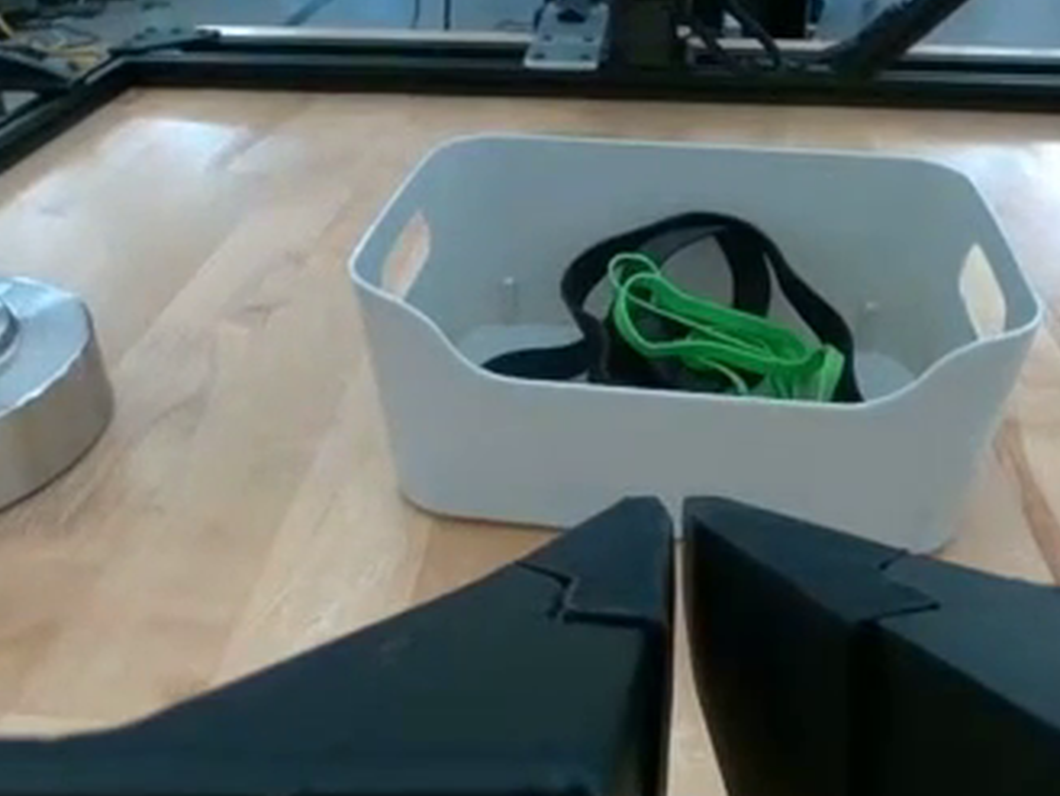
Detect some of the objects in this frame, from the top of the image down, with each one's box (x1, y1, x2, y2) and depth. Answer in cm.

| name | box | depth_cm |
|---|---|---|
| white plastic bin | [351, 135, 1041, 551] | 40.4 |
| black strap | [483, 213, 863, 403] | 38.9 |
| green cable | [609, 251, 844, 403] | 35.5 |

